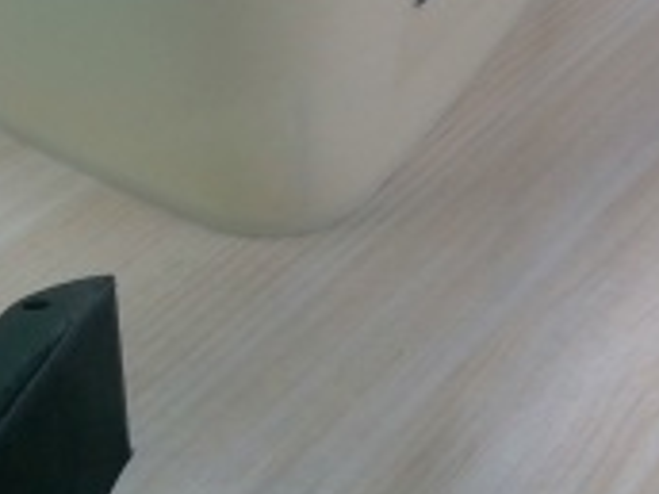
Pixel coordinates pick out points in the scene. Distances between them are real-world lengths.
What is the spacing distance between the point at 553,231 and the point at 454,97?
41mm

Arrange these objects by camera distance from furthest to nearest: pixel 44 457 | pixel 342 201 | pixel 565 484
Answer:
pixel 342 201 → pixel 565 484 → pixel 44 457

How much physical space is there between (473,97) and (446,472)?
0.305ft

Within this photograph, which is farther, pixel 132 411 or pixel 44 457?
pixel 132 411

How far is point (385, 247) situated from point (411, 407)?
0.036 meters

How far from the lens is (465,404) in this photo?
14.3 centimetres

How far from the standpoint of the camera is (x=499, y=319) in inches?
6.08

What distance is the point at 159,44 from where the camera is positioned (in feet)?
0.441

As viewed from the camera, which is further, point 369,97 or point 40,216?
point 40,216

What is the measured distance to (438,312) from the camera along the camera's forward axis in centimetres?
15.5

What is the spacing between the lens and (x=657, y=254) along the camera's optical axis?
16.4 centimetres

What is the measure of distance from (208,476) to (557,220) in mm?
86

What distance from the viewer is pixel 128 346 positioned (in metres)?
0.151

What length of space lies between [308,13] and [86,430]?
0.224 ft

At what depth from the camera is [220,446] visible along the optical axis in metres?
0.139

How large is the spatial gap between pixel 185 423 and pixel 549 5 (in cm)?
14.4

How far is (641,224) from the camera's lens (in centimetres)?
16.9

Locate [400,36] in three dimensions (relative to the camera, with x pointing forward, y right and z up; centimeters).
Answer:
(14.2, 1.2, 3.6)

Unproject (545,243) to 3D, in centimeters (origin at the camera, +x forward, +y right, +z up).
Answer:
(16.6, 4.4, 0.1)

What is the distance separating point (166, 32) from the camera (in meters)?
0.132

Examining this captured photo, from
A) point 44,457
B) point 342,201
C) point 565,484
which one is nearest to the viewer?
point 44,457

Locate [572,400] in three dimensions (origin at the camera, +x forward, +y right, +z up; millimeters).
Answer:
(144, 43, -27)

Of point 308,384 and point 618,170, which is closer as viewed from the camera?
point 308,384
